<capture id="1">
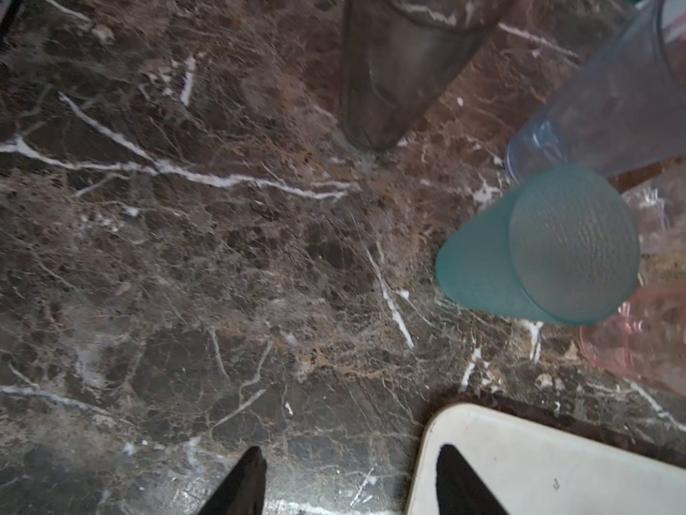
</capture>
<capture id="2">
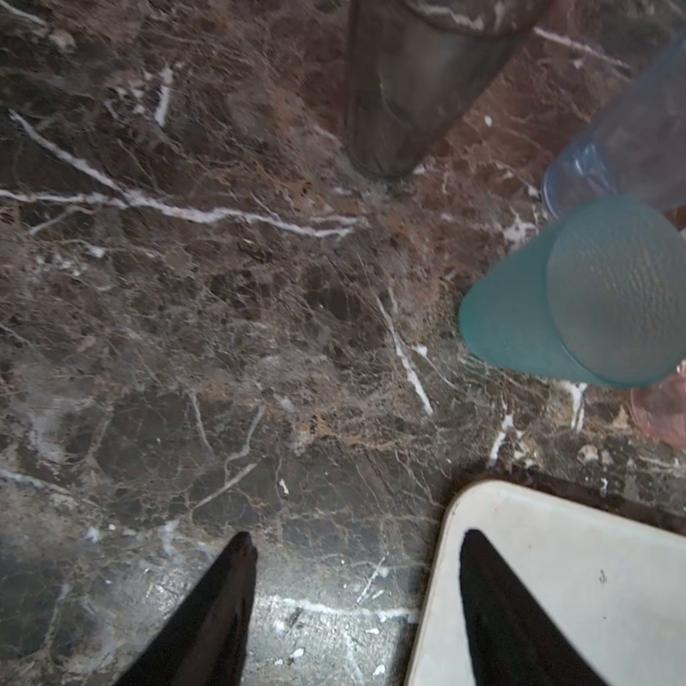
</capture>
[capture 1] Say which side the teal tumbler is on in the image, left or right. right
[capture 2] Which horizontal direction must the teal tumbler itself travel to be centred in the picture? left
